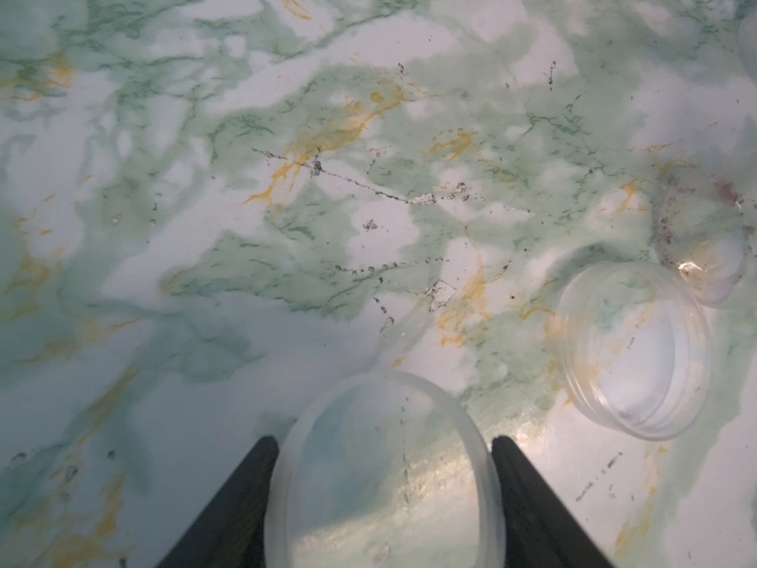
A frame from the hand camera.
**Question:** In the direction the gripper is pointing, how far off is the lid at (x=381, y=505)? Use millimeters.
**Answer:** approximately 14 millimeters

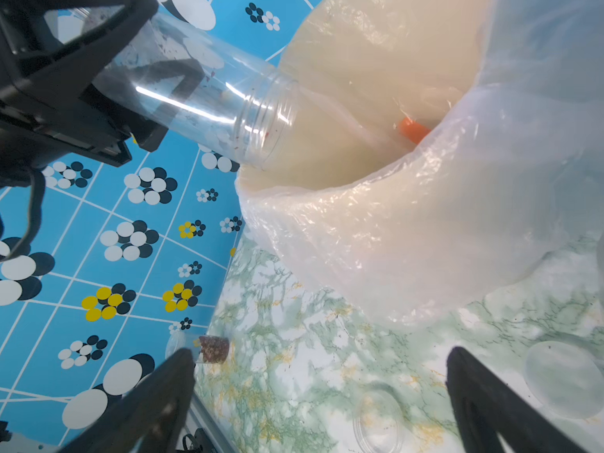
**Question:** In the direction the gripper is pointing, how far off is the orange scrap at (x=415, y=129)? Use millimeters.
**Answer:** approximately 271 millimeters

